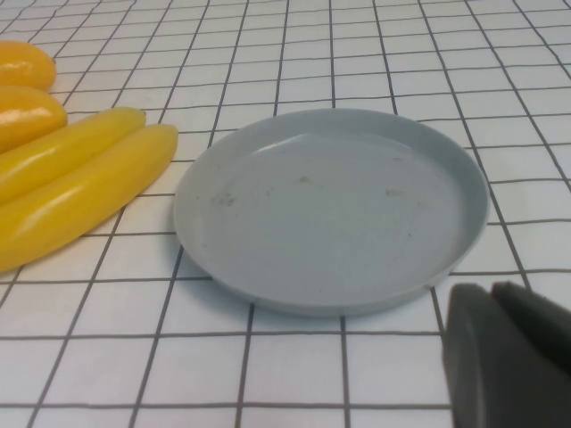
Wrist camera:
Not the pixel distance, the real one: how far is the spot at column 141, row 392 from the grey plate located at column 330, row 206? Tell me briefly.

About 6.4 inches, straight-line.

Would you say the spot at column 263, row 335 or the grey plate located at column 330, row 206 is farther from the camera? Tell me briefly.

The grey plate located at column 330, row 206 is the farther one.

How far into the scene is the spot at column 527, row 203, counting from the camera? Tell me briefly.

The camera is 13.5 inches from the spot at column 527, row 203.

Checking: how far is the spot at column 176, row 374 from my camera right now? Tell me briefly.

About 10.7 inches.

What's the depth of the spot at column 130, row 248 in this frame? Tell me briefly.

The depth is 13.6 inches.

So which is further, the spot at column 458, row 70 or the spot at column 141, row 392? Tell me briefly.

Probably the spot at column 458, row 70.

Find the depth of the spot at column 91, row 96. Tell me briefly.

About 20.0 inches from the camera.

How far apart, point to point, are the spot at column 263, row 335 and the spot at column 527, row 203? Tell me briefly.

My estimate is 7.4 inches.

